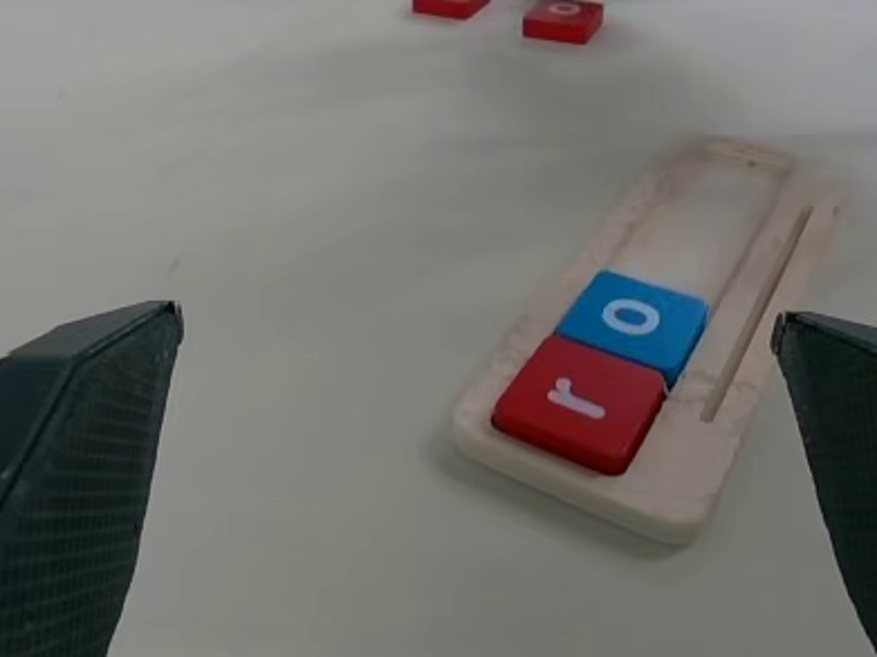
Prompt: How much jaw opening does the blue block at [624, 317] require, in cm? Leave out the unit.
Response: 2.9

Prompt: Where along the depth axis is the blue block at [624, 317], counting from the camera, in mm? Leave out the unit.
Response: 212

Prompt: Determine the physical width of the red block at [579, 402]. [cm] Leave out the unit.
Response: 3.0

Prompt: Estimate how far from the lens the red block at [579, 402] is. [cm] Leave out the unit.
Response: 18.9

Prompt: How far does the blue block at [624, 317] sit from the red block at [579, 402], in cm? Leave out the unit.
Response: 3.2

